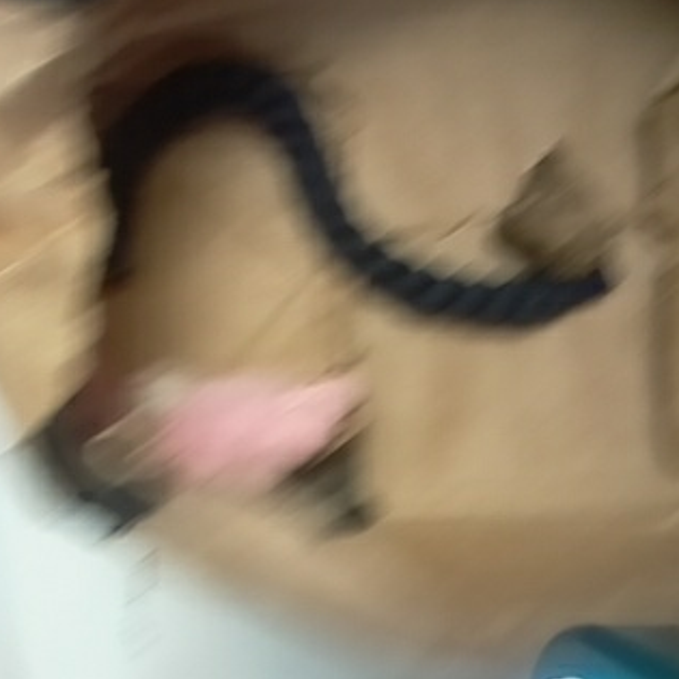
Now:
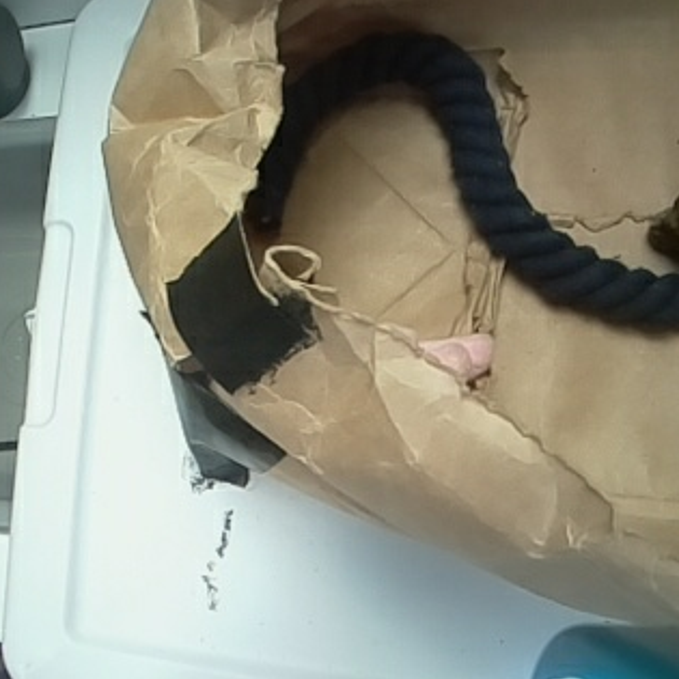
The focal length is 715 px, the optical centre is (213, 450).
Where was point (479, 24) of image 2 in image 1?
[293, 34]
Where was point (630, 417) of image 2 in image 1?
[495, 417]
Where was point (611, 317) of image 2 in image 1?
[465, 325]
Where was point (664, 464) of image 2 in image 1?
[531, 456]
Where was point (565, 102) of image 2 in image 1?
[395, 107]
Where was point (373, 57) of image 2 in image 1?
[194, 87]
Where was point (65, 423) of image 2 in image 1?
out of view
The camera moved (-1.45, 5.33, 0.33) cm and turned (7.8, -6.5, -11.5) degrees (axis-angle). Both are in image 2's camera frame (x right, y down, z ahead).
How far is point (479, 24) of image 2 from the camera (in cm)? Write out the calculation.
Same point in image 1: (293, 34)
Lens distortion: too large to triangulate
Depth by eye: about 24.4 cm
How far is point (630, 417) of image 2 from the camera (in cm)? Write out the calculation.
Same point in image 1: (495, 417)
Lens distortion: too large to triangulate
Depth by eye: about 22.4 cm
